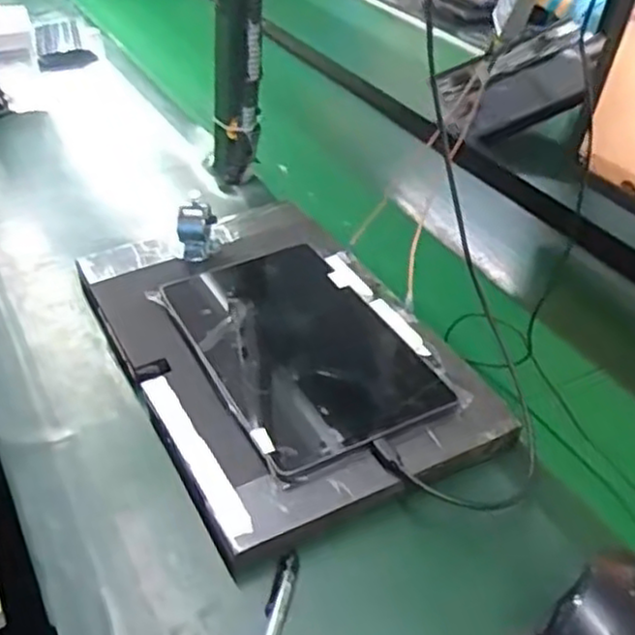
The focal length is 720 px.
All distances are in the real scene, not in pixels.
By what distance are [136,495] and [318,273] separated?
0.28 meters

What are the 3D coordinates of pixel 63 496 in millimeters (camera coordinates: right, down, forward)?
(-192, 135, 532)

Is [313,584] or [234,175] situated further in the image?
[234,175]

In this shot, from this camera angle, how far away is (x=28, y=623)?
736mm

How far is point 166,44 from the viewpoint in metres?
1.34

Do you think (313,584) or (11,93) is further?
(11,93)

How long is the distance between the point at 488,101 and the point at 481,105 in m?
0.02

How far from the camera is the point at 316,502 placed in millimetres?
521

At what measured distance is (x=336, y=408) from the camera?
0.57m

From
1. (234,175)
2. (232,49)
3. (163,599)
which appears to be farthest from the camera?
(234,175)

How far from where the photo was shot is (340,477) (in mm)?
534

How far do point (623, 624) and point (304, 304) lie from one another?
35.5cm

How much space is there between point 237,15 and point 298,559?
1.822ft

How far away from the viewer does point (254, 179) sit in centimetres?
90.2

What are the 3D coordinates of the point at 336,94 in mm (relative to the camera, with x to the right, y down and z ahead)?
(29, -351, 1128)

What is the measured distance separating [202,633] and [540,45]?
3.200ft

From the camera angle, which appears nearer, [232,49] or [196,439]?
[196,439]

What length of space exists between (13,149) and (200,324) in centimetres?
46.0

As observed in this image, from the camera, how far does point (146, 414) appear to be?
607mm

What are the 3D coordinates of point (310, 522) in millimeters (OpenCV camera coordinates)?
(-6, 145, 510)

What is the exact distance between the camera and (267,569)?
51.2 centimetres

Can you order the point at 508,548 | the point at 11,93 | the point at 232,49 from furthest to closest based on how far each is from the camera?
the point at 11,93 → the point at 232,49 → the point at 508,548

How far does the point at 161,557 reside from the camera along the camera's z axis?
510 mm
